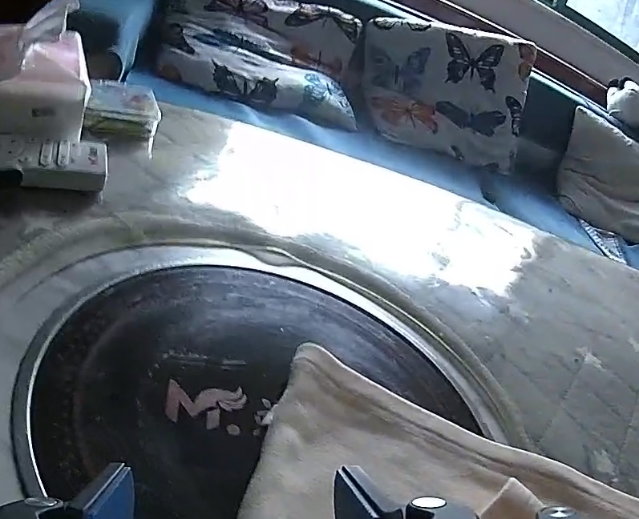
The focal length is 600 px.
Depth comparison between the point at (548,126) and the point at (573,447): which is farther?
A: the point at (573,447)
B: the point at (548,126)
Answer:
B
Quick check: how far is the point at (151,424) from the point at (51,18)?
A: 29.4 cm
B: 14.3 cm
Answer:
A
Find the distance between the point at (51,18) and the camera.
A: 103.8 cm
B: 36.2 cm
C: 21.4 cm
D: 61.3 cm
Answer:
B
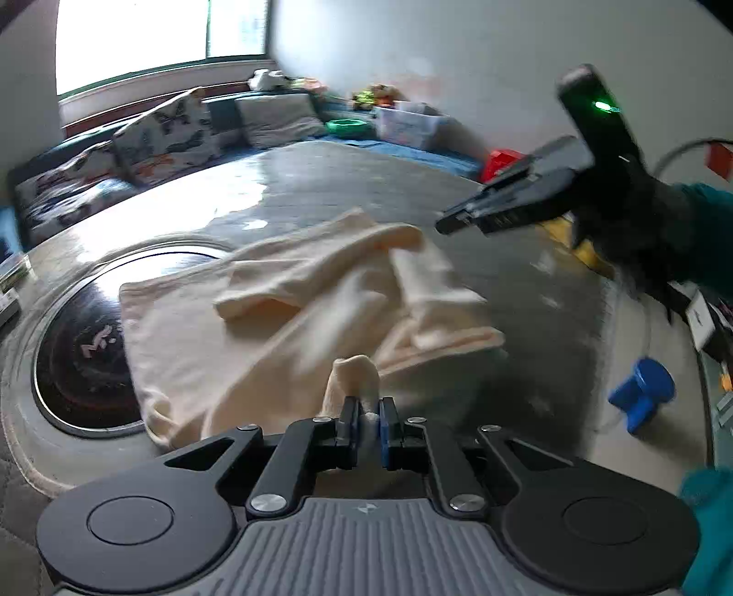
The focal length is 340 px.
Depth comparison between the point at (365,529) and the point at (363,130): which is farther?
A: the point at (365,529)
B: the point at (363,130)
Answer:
B
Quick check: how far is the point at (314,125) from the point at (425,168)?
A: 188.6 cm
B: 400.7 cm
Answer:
A
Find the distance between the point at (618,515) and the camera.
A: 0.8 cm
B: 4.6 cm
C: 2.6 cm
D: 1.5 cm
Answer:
B
